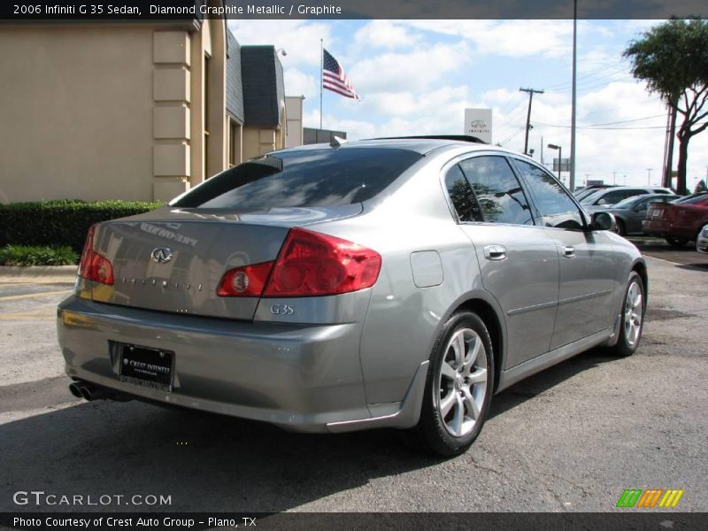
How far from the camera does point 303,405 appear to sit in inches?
110

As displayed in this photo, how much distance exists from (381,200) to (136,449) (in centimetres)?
183

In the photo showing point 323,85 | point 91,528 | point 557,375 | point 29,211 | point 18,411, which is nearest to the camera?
point 91,528

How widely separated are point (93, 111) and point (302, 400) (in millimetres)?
11941

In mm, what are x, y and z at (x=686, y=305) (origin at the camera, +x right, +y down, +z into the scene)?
(4114, 498, 8523)

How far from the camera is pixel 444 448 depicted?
3389mm

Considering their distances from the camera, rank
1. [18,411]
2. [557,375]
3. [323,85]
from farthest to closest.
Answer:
[323,85] > [557,375] > [18,411]

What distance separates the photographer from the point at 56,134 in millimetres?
13195

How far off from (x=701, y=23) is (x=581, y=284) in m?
32.5

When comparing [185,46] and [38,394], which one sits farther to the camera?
[185,46]

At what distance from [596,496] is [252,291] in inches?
70.3

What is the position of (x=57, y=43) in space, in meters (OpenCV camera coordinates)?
(-5.61, -4.20, 13.05)

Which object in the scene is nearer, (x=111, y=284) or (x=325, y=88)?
(x=111, y=284)

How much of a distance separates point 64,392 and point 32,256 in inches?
287

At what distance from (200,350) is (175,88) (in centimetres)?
1113

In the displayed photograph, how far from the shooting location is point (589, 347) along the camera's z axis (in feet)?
16.5

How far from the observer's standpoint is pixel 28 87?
517 inches

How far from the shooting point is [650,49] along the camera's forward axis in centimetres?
3262

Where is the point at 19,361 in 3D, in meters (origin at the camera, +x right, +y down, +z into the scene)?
(-2.62, 0.75, 5.39)

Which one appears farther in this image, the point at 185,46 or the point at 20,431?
the point at 185,46

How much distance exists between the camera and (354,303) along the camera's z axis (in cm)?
288

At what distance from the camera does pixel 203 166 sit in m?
13.9

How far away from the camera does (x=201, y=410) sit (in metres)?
2.96
